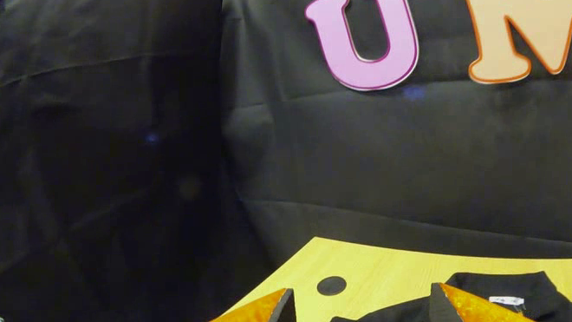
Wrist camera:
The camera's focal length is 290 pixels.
> Find out if point (545, 84) is farther than 10cm from the camera
Yes.
> Out of point (280, 37) and point (567, 69), which is closer in?
Point (567, 69).
> Is point (297, 23) less than 140cm out from the lens?
Yes.
> Can you estimate how far point (280, 37) is from point (545, 84) (cm)?
70.7cm.
> Which is closer to the camera if you compare point (265, 53) and point (530, 185)?
Point (530, 185).
> Give me the range from the camera to point (245, 6). Use cm.
88.9cm.
> need distance point (297, 23) to point (567, 69)
Use cm.
67.5cm.
